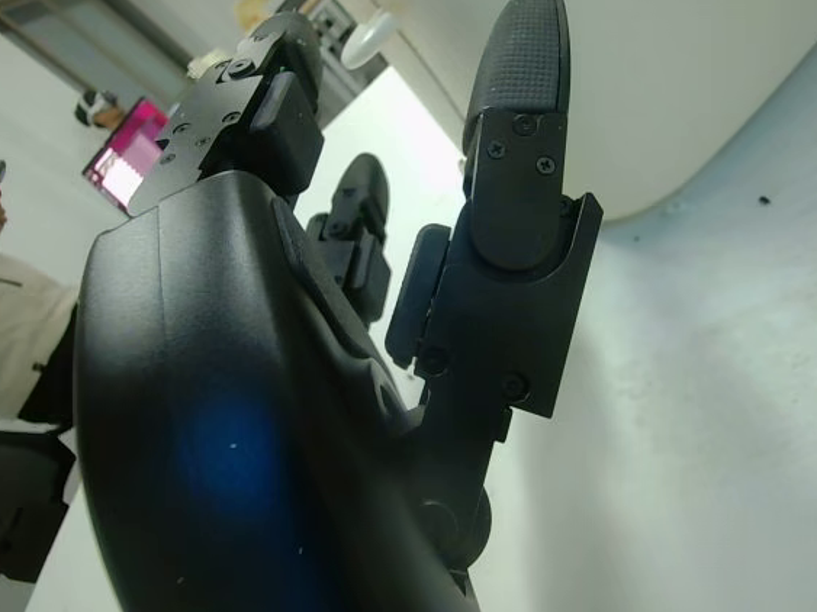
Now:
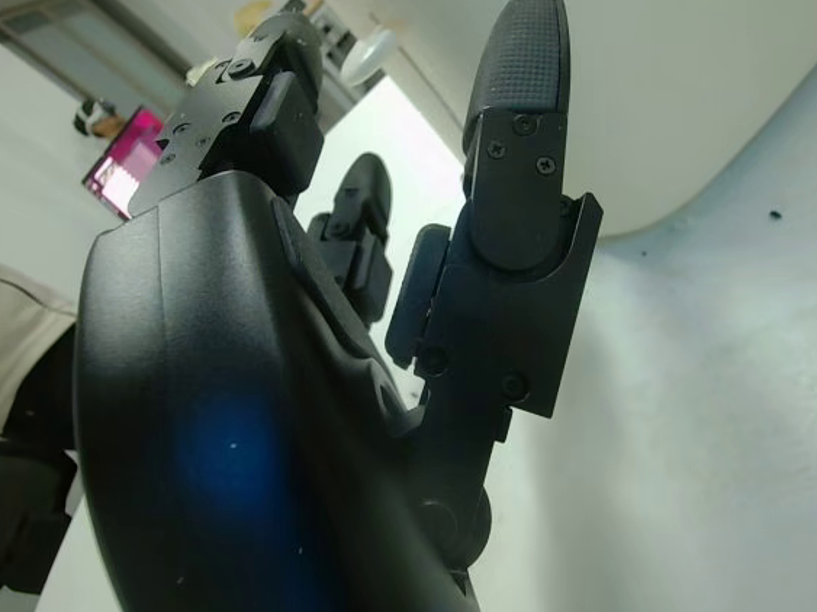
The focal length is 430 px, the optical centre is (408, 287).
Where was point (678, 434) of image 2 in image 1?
[665, 411]
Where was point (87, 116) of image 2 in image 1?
[89, 107]
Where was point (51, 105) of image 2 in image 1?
[51, 97]
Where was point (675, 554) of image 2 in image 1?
[660, 525]
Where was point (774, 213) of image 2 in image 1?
[763, 199]
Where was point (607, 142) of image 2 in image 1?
[601, 128]
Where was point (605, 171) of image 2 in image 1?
[602, 160]
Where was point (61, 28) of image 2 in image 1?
[62, 19]
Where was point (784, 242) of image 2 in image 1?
[772, 227]
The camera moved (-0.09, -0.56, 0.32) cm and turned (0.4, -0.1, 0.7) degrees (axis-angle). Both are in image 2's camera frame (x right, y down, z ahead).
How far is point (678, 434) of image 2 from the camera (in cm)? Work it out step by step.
Match in image 1: (665, 411)
Lens distortion: small
With the camera's turn undone = (665, 411) rotated by (-0.4, 0.1, -0.7) degrees = (668, 411)
Disparity in y = 411 - 434 = -23 px
Pixels from centre = 411 - 287 = 124 px
Depth = (focal length * move down - pixels from centre * move ahead) / disparity = (430 * (-0.56) - 124 * 0.32) / (-23) = (-240.8 - 39.68) / (-23) = -280.48 / (-23) = 12.2 cm
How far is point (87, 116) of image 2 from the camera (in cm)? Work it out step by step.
Match in image 1: (89, 107)
Lens distortion: small
With the camera's turn undone = (89, 107) rotated by (-0.4, 0.1, -0.7) degrees = (89, 115)
Disparity in x = 89 - 87 = 2 px, too small to triangulate
Estimated depth: about 167.9 cm
